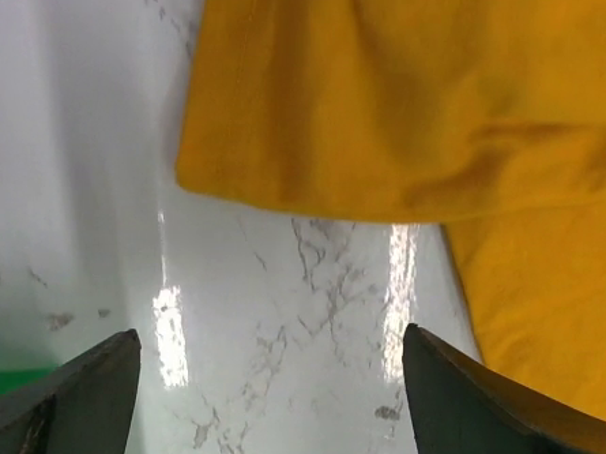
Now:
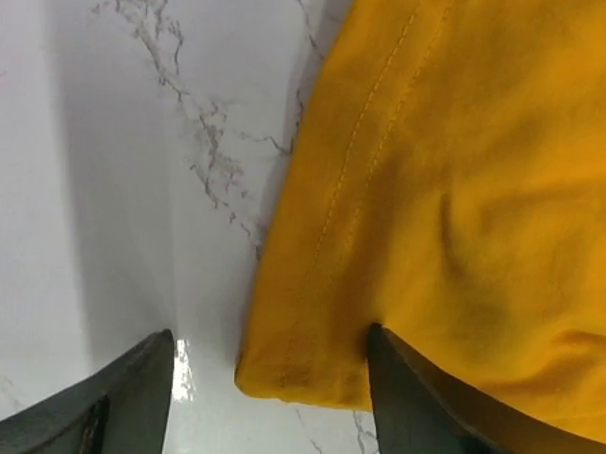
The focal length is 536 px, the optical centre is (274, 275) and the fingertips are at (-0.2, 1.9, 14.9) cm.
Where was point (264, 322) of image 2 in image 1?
[198, 116]
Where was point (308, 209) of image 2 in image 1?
[230, 0]
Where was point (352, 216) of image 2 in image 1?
[272, 1]
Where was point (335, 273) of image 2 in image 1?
[264, 66]
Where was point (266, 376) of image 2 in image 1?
[202, 170]
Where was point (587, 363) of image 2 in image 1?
[506, 154]
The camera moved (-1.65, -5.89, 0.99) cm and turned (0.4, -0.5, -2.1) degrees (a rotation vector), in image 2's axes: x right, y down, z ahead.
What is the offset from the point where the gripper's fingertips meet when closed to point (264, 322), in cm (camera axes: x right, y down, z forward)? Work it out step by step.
Match in image 1: (198, 116)
Lens distortion: small
Without the rotation = (198, 116) rotated by (-0.4, 0.5, 2.1) degrees = (209, 118)
Disparity in y = 118 - 322 = -204 px
Pixels from centre = 118 - 275 = -157 px
Depth = (focal length * move down - pixels from centre * move ahead) / disparity = (536 * (-5.89) - (-157) * 0.99) / (-204) = (-3157.04 - (-155.43)) / (-204) = -3001.61 / (-204) = 14.7 cm
Right of the camera = (x - centre x) * depth / focal length = (264 - 274) * 14.7 / 536 = -0.3 cm
Down from the camera = (y - centre y) * depth / focal length = (322 - 275) * 14.7 / 536 = 1.3 cm
Offset = (right, down, depth) - fingertips = (-0.3, 1.3, 14.7) - (-0.2, 1.9, 14.9) = (-0.1, -0.6, -0.2) cm
Between the fingers? yes
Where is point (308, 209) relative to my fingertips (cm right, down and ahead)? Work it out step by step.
Match in image 1: (230, 0)
Lens distortion: small
Without the rotation = (230, 0) rotated by (-0.4, 0.5, 2.1) degrees = (245, 4)
Disparity in y = 4 - 209 = -205 px
Pixels from centre = 4 - 275 = -271 px
Depth = (focal length * move down - pixels from centre * move ahead) / disparity = (536 * (-5.89) - (-271) * 0.99) / (-205) = (-3157.04 - (-268.29)) / (-205) = -2888.75 / (-205) = 14.1 cm
Right of the camera = (x - centre x) * depth / focal length = (308 - 274) * 14.1 / 536 = 0.9 cm
Down from the camera = (y - centre y) * depth / focal length = (209 - 275) * 14.1 / 536 = -1.7 cm
Offset = (right, down, depth) - fingertips = (0.9, -1.7, 14.1) - (-0.2, 1.9, 14.9) = (1.1, -3.6, -0.8) cm
Between the fingers? no
